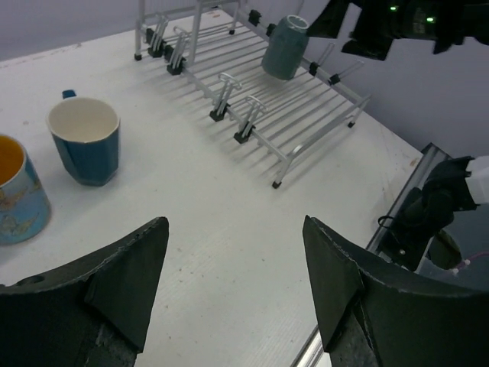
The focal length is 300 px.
(1) The blue mug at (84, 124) is the target. Which way does the dish rack at (328, 99) have to move in the image to reach it, right or left?
Solution: left
(2) With the blue mug as the destination, does the dish rack at (328, 99) travel closer to the camera or farther from the camera?
Solution: closer
